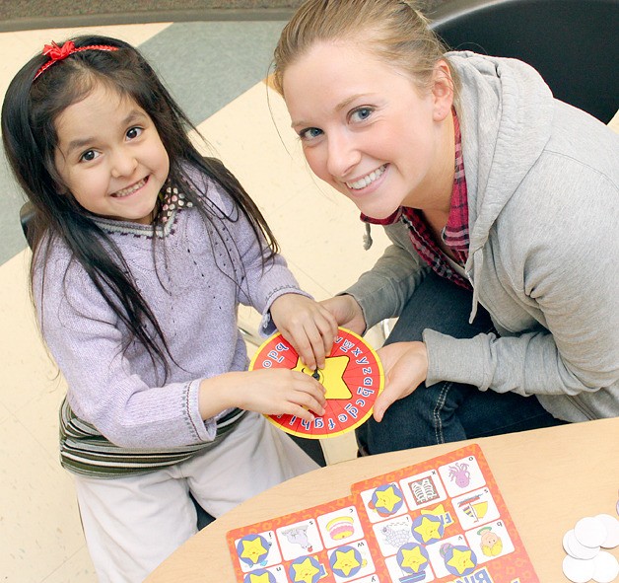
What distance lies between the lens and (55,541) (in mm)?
1786

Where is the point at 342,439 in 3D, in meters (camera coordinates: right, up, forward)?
(0.08, -0.36, 1.86)

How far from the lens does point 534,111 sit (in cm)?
106

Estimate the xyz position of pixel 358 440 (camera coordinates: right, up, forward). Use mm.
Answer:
(97, -295, 1527)

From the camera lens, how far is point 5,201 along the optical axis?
2.37m

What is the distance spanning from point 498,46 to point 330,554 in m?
0.91

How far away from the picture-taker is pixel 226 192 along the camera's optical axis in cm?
135

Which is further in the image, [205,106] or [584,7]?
[205,106]

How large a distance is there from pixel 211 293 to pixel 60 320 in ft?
0.89

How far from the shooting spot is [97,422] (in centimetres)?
121

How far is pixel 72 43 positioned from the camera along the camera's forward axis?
1143mm

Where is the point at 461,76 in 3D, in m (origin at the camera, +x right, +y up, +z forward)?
(0.22, 0.31, 1.13)

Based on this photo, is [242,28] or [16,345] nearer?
[16,345]

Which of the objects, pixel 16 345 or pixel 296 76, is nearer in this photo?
pixel 296 76

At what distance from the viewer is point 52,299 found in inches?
46.7

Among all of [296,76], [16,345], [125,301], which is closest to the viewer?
[296,76]

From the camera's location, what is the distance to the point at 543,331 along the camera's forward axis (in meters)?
1.27

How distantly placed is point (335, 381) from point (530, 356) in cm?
32

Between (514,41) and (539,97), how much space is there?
316 mm

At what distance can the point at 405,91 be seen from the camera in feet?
3.37

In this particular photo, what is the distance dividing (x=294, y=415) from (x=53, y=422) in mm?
1050

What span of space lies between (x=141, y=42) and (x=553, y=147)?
6.47 ft

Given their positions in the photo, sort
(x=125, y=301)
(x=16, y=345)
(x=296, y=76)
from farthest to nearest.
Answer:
(x=16, y=345) > (x=125, y=301) > (x=296, y=76)
